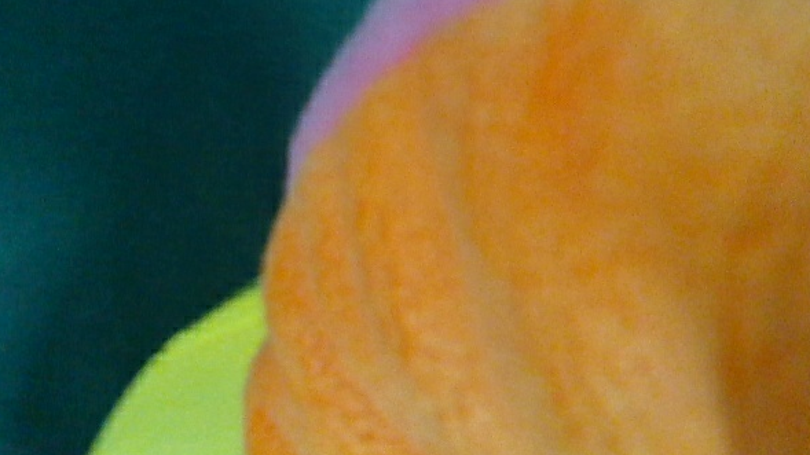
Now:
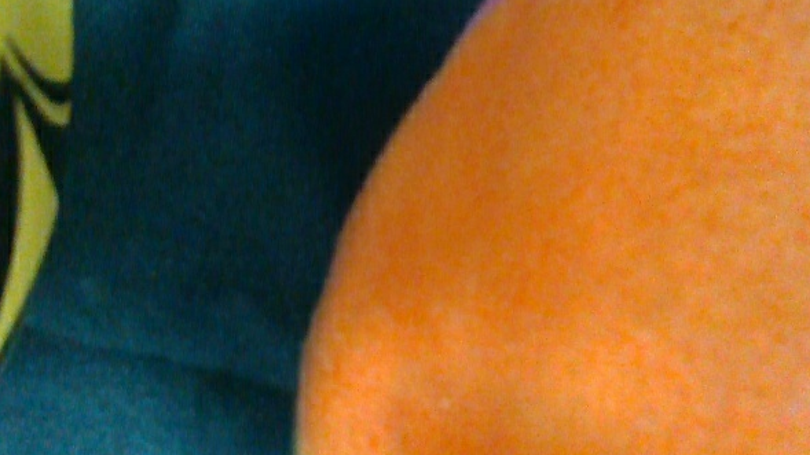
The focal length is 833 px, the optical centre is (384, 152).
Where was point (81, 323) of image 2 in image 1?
out of view
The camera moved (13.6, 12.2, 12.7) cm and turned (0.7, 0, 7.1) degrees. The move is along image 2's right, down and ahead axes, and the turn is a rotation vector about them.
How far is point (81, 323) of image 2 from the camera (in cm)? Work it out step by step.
In image 1: out of view, so can't triangulate
Depth by eye ~ 13.9 cm
